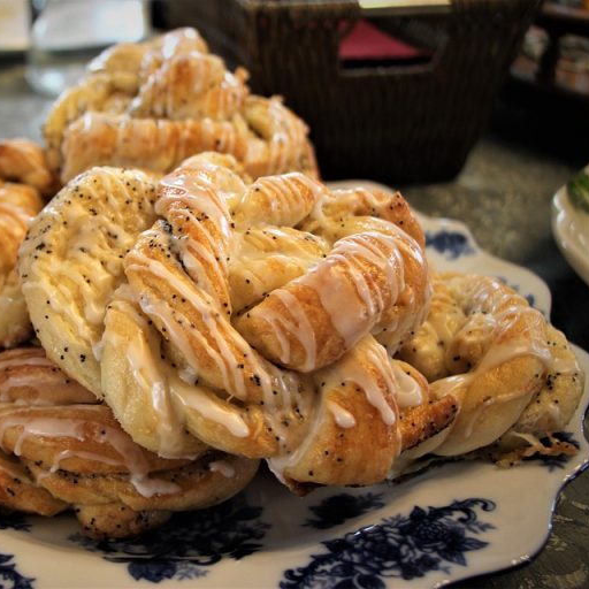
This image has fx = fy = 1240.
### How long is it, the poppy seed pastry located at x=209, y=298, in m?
about 0.119 m

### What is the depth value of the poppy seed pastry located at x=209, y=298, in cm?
about 32.0 cm

